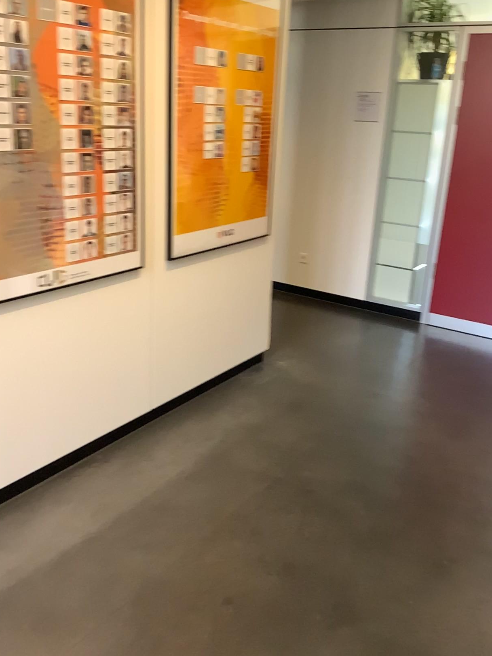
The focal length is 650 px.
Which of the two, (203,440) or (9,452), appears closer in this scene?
(9,452)

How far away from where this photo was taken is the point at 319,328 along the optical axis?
190 inches

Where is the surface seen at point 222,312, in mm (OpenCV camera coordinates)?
(-137, -88, 3711)

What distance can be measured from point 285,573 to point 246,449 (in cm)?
87

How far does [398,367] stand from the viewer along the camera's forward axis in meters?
4.18

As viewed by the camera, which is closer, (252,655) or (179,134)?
(252,655)

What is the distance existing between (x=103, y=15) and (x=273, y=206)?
2641mm

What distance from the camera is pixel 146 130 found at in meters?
2.79

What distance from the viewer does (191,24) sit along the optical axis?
114 inches

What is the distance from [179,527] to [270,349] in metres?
2.00

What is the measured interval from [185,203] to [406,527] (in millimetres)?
1798

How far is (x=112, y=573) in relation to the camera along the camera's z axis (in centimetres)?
227

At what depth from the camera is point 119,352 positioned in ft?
9.96

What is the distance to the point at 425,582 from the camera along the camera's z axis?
2.31 m

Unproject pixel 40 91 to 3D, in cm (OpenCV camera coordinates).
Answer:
(-74, -85, 228)

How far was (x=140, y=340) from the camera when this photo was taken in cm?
314

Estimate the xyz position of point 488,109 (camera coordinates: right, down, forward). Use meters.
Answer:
(1.68, -1.51, 4.42)

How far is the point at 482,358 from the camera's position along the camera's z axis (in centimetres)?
440

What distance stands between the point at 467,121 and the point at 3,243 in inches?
137

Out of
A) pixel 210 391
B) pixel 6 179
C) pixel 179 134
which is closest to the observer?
pixel 6 179

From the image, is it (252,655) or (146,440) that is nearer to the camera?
(252,655)

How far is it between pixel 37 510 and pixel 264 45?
2571mm

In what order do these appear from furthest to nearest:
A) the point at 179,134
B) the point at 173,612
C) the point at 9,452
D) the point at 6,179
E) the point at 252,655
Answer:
the point at 179,134 → the point at 9,452 → the point at 6,179 → the point at 173,612 → the point at 252,655
